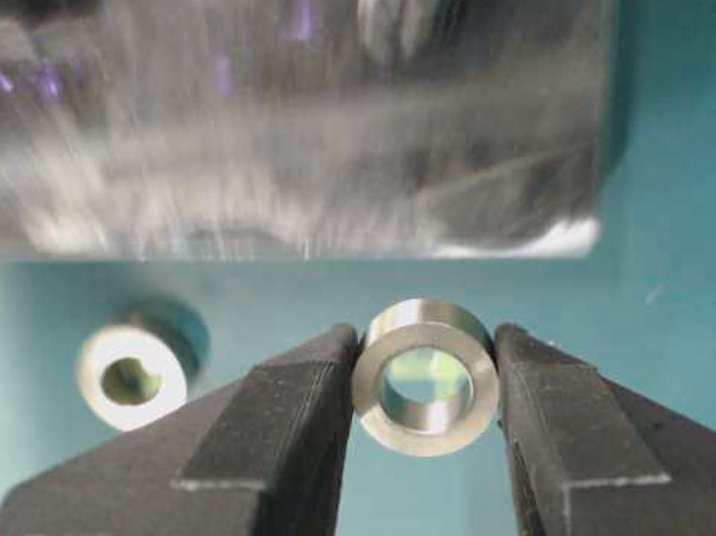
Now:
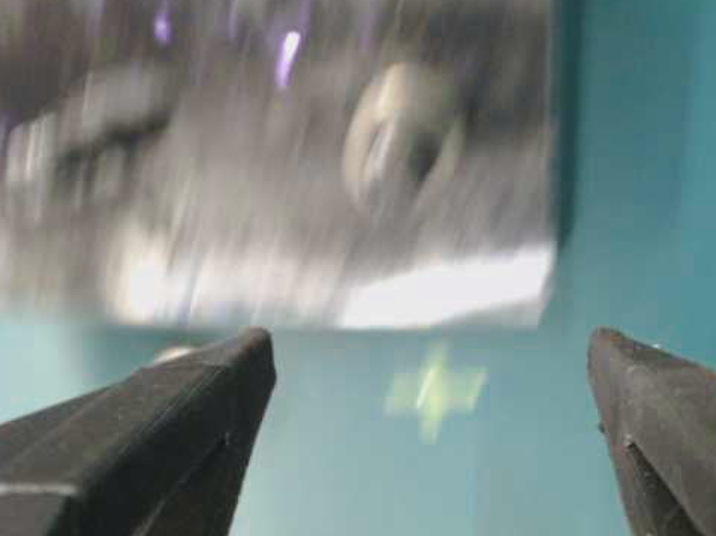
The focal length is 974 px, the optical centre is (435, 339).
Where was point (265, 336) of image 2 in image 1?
on the gripper
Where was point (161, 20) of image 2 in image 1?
out of view
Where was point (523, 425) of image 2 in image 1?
hidden
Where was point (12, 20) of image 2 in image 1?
out of view
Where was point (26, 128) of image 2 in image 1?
out of view
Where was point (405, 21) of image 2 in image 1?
out of view
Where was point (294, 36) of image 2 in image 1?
out of view
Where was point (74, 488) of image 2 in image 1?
on the gripper
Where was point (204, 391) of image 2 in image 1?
on the gripper
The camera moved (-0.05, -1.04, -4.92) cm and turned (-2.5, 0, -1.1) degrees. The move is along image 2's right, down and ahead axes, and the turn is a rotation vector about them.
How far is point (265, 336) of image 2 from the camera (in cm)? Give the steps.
Same point in image 1: it moves with the camera, so can't triangulate
Estimated depth ≈ 15.0 cm
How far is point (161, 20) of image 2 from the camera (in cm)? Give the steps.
Same point in image 1: out of view, so can't triangulate
Estimated depth ≈ 22.4 cm
